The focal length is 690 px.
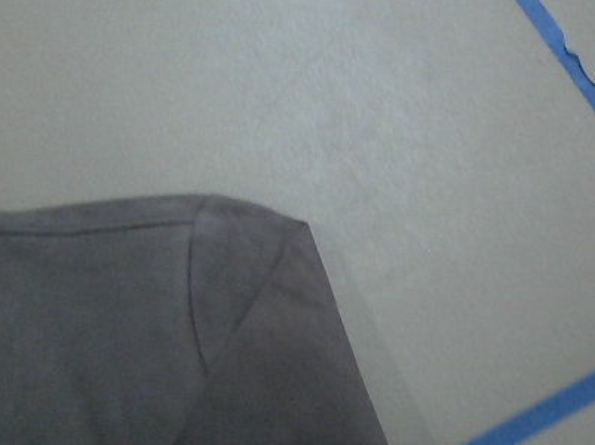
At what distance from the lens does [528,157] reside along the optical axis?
28.6cm

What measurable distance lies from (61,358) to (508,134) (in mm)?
204

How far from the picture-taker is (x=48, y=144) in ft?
1.036

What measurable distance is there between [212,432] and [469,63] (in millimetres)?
193

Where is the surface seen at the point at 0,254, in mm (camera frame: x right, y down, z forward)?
(-121, 13, 293)

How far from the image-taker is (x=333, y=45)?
32.2 centimetres

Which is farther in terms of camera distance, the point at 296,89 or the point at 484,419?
the point at 296,89

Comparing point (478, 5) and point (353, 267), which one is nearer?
point (353, 267)

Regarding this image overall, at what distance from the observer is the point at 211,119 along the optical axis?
312 millimetres

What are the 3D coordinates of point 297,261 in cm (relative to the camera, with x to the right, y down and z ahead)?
(0.0, 1.6, 27.5)

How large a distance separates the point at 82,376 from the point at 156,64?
146mm

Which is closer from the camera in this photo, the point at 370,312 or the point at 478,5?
the point at 370,312

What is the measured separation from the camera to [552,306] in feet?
0.846

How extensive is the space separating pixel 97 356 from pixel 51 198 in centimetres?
7.6

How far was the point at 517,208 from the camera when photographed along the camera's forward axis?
0.277 m

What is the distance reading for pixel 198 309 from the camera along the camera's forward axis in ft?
0.891

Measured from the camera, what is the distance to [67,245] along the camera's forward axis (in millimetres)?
291

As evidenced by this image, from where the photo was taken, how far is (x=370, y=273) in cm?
27.3

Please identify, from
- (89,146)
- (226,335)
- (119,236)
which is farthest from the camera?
(89,146)

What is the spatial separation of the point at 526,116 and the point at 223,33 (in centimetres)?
14.5

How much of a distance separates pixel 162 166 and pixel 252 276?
0.067 m

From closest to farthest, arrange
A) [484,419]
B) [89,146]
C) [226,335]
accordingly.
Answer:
[484,419]
[226,335]
[89,146]

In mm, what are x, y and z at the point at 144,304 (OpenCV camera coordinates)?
(-60, 33, 276)
